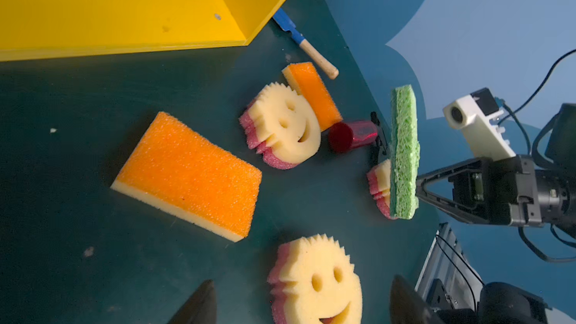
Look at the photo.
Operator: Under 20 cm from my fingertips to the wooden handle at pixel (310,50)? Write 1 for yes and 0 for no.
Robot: 0
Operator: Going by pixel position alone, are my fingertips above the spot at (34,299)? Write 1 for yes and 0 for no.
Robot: 1.
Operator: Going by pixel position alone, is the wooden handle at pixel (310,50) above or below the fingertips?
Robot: Above.
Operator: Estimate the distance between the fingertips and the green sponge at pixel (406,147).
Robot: ~18.0 cm.
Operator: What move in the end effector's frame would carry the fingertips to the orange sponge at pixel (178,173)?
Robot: Left: 10.3 cm, down: 3.4 cm and forward: 12.6 cm.
